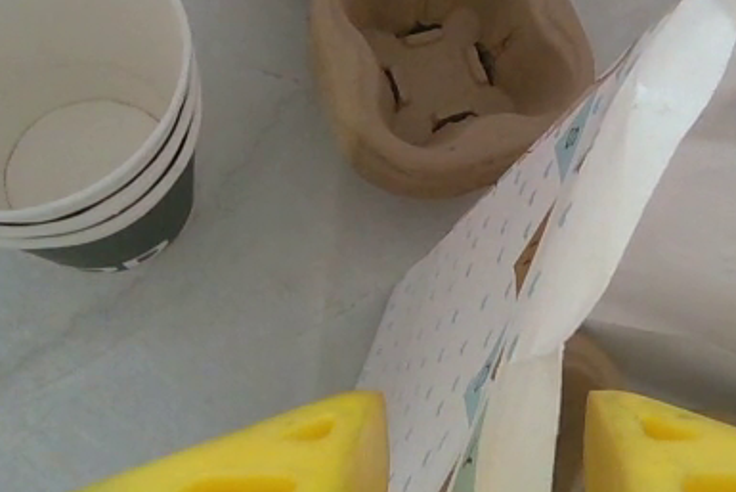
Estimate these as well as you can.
Moving straight along its axis, the tool tip reaches the level of the brown pulp cup carrier after 10.1 inches.
For alignment with the brown pulp cup carrier, the direction of travel is left.
